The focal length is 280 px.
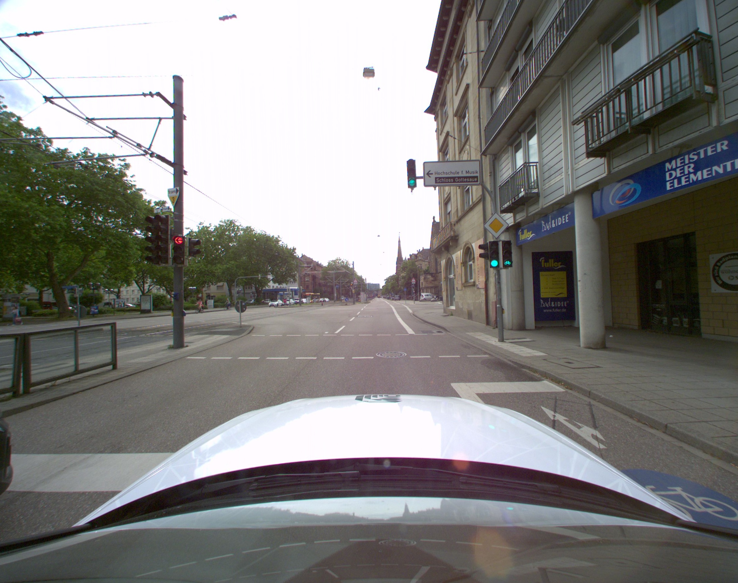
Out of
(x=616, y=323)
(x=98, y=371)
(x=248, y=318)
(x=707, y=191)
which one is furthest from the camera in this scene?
(x=248, y=318)

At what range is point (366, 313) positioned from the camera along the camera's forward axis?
24.0m

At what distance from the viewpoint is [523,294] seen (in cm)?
1051

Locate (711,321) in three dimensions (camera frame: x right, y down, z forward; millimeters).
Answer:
(9049, 841, 7407)

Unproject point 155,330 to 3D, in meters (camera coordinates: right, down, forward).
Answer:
(-10.68, 1.94, 13.51)

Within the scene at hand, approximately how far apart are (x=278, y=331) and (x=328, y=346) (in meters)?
4.75

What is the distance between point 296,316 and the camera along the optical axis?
67.8 feet

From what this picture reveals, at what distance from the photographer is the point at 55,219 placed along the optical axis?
24.2 metres

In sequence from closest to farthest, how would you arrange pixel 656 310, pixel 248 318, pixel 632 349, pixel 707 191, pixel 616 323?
pixel 632 349
pixel 707 191
pixel 656 310
pixel 616 323
pixel 248 318

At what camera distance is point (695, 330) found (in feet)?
26.8

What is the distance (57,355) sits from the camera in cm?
740

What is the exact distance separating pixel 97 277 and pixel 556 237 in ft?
241

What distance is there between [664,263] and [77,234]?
47.6 metres

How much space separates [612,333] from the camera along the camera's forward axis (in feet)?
29.0

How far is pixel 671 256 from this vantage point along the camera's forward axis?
10.5 meters

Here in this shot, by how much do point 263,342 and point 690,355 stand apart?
34.7ft

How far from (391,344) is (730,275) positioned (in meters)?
8.78

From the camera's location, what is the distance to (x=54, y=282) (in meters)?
29.1

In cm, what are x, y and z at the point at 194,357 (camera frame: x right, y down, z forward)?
(-441, 163, 678)

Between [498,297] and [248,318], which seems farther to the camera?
[248,318]

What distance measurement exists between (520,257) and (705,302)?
4.85 metres

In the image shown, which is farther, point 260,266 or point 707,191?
point 260,266

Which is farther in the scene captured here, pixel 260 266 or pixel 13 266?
pixel 260 266
